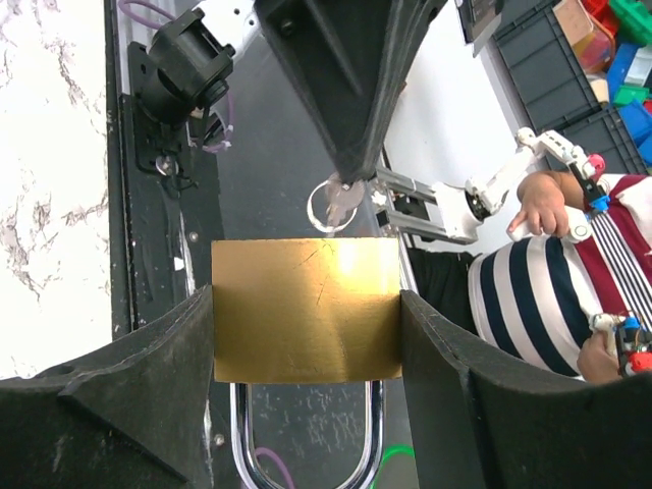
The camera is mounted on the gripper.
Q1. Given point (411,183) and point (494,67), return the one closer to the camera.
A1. point (411,183)

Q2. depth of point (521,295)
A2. 89 cm

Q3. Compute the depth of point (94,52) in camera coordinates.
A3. 50 cm

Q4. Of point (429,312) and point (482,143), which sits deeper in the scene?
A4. point (482,143)

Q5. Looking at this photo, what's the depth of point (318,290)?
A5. 13 cm

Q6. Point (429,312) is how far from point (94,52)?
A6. 57 cm

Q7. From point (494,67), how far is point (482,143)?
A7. 44 cm

